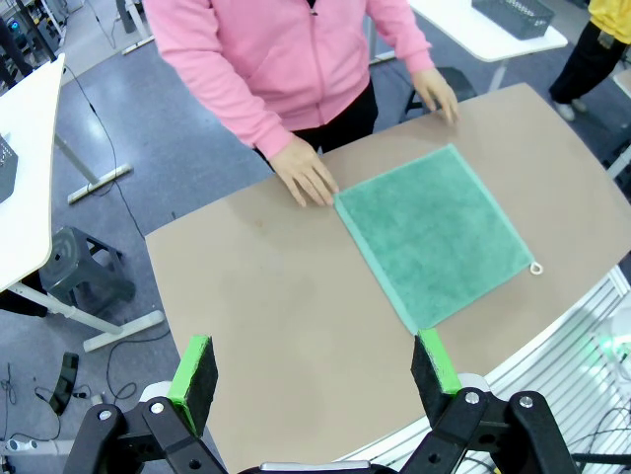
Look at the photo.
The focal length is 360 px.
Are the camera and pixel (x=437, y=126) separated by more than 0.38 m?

yes

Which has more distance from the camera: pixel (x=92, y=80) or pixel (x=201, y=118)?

pixel (x=92, y=80)

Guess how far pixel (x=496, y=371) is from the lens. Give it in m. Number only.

0.72

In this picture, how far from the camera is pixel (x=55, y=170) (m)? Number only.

2.08

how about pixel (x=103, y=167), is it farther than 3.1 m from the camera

no

